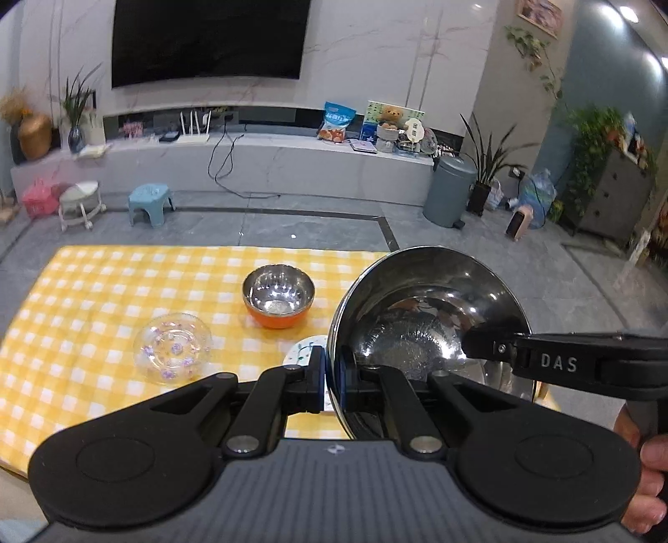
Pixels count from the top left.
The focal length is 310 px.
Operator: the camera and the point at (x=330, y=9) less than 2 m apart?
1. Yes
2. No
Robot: 1.
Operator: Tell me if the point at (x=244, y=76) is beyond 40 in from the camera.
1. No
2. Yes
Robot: 2.
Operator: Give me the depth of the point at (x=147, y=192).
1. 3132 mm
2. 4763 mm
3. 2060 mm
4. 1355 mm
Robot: 4.
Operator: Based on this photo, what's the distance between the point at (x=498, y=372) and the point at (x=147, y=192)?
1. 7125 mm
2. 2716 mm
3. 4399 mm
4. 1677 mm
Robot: 4.
